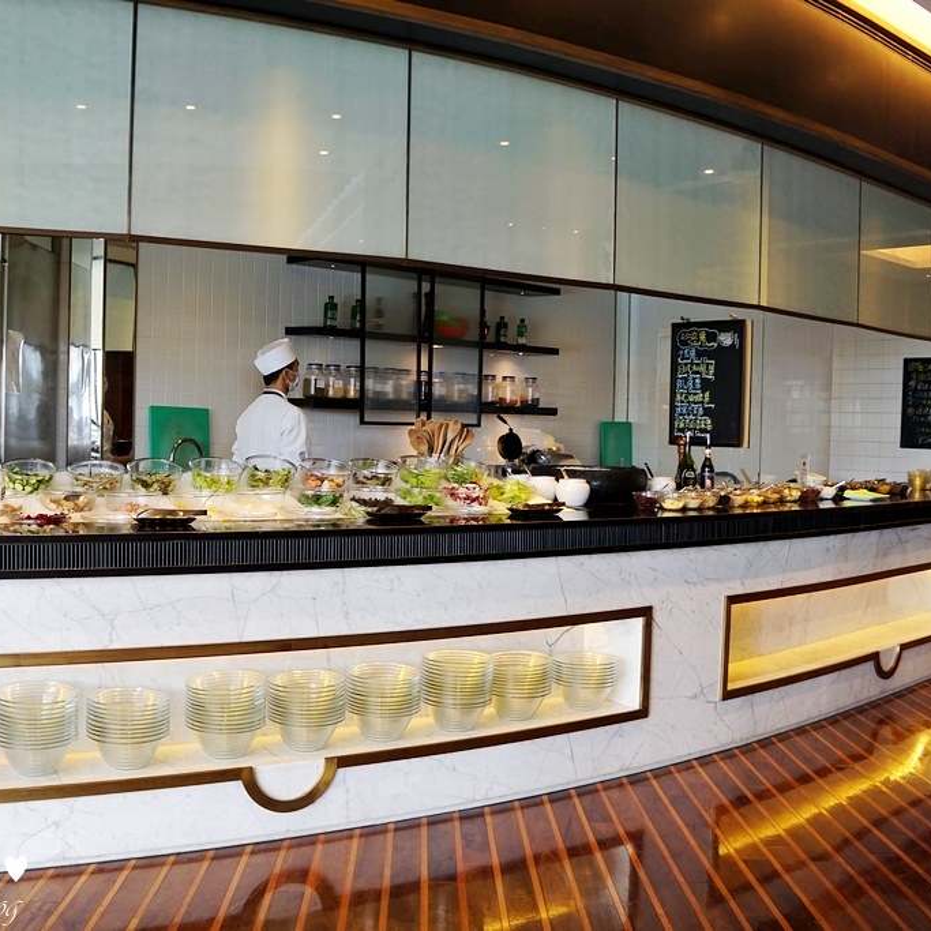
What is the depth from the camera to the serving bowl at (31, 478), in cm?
360.0
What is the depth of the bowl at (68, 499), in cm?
319.2
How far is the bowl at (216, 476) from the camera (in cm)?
359.3
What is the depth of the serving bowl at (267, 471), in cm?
382.0
